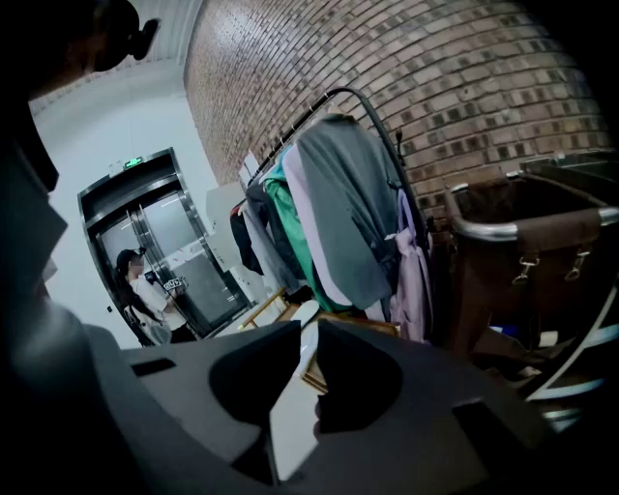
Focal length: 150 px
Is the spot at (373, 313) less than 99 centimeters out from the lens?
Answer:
yes
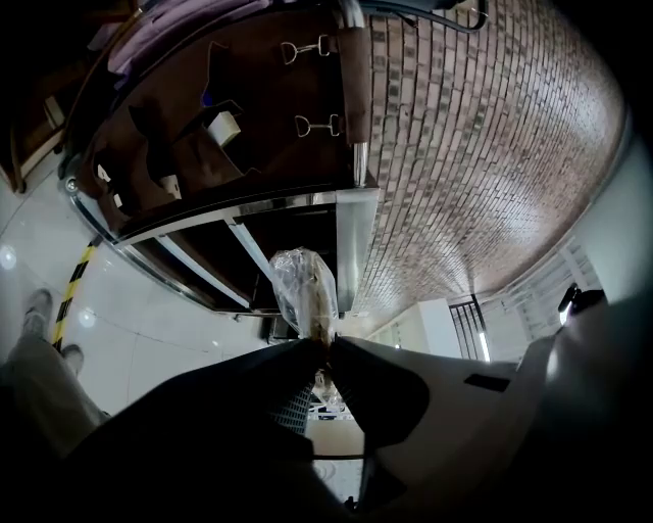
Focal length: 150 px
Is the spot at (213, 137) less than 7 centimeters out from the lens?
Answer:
no
